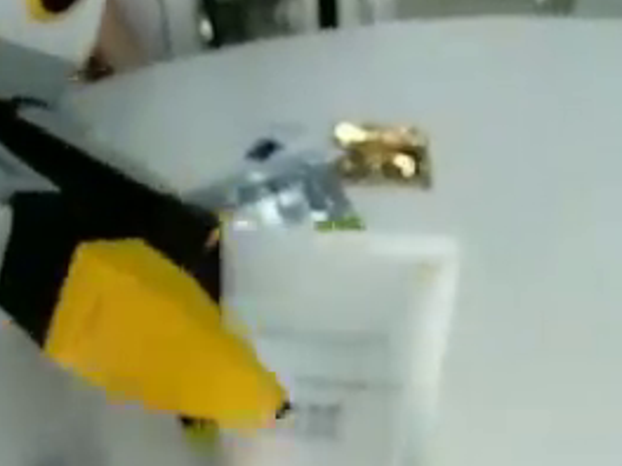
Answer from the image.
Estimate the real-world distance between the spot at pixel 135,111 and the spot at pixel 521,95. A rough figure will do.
0.32 m.
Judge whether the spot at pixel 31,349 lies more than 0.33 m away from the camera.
No.
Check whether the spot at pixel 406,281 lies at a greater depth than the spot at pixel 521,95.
No.
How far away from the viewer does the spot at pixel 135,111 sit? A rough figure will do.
0.40 m.
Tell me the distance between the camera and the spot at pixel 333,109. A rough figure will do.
0.37 m.
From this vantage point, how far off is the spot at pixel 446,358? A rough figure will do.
0.21 m.
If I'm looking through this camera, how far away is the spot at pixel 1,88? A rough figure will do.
0.14 m.
